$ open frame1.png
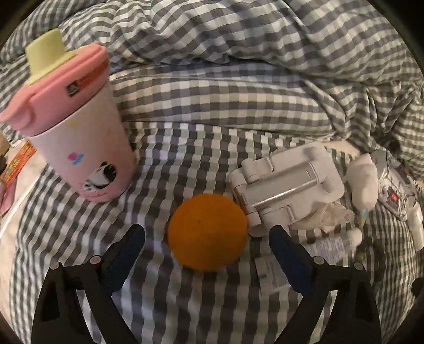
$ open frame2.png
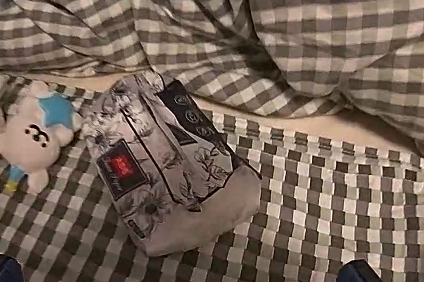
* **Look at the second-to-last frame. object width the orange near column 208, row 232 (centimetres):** 5.3
